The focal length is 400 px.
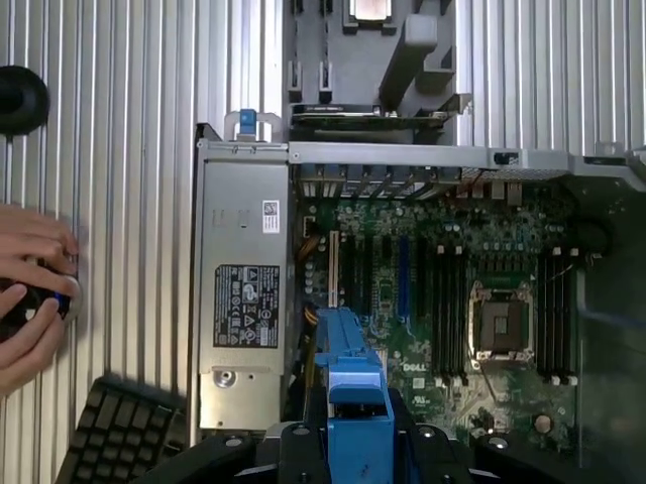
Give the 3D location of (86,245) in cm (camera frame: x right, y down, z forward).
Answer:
(-28.1, -0.1, 46.9)

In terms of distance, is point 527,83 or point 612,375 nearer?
point 612,375

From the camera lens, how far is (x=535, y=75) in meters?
0.489

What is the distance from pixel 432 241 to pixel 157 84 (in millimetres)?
378

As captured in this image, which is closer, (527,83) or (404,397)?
(404,397)

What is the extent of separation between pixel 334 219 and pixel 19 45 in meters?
0.436

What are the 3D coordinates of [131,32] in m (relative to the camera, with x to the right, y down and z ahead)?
(-0.232, -0.261, 0.478)

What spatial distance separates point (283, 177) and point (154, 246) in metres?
0.237

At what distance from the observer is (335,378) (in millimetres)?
128

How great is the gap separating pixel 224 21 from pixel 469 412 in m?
0.552

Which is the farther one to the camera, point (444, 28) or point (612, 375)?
point (444, 28)

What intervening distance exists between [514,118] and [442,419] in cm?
37.3

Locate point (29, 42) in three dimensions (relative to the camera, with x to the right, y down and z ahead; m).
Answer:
(-0.355, -0.247, 0.477)

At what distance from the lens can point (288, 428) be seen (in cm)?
11.3

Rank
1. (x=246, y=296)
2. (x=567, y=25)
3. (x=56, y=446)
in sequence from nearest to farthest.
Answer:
(x=246, y=296), (x=56, y=446), (x=567, y=25)

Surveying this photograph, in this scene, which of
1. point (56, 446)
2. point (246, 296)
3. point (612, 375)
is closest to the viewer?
point (246, 296)

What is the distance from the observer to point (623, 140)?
488 millimetres

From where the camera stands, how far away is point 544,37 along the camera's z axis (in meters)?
0.491

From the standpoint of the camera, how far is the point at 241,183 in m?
0.310

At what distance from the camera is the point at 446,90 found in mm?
480

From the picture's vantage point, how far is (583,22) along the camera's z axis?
0.494 meters

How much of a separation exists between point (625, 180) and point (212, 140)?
35.0 centimetres

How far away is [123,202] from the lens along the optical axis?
0.470 meters
